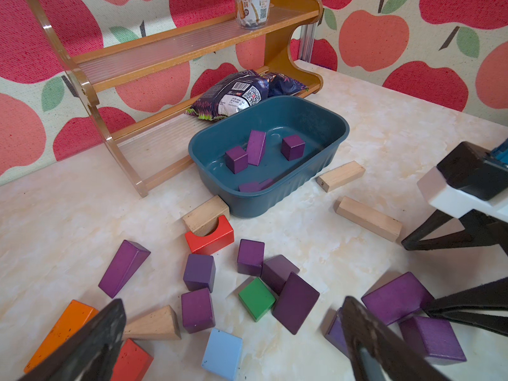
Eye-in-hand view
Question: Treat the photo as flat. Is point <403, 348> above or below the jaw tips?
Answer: below

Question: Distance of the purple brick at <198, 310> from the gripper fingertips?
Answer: around 14 cm

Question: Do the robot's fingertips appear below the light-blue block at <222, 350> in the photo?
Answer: no

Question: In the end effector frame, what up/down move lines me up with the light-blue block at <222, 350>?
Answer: 12 cm down

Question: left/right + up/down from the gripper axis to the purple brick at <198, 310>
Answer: 3 cm left; 11 cm down

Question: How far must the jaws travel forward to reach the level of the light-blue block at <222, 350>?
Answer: around 5 cm

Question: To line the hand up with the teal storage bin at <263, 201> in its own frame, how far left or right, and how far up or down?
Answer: 4 cm right; 5 cm down

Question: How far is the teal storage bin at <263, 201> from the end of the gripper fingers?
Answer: around 19 cm

